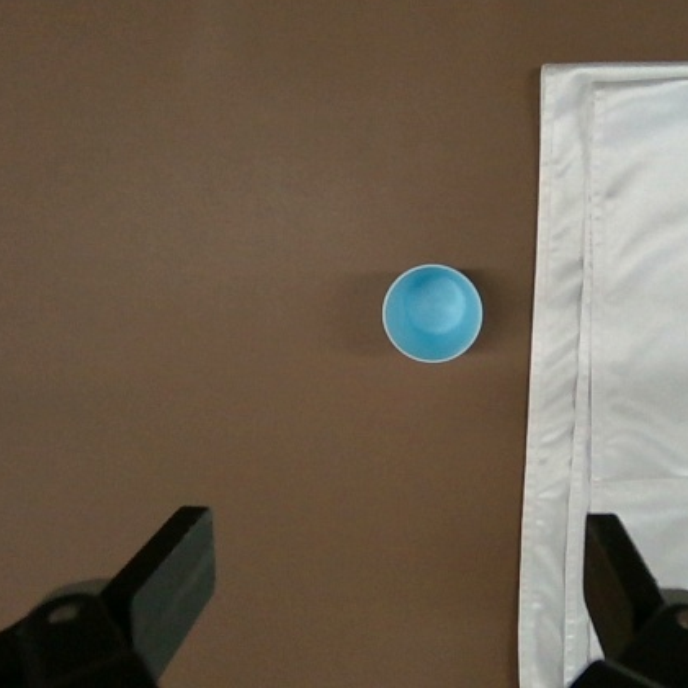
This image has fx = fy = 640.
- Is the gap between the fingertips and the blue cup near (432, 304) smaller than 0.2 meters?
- no
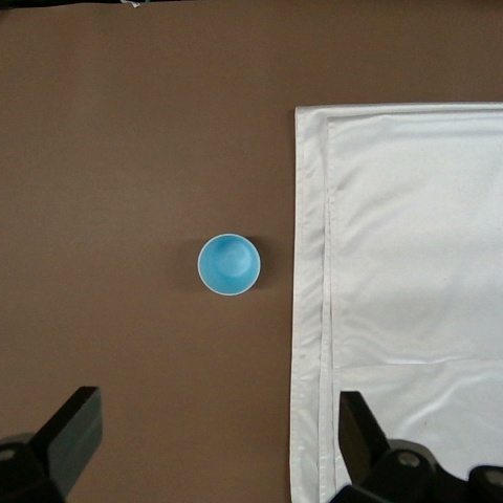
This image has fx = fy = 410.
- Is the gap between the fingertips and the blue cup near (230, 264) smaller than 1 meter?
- yes
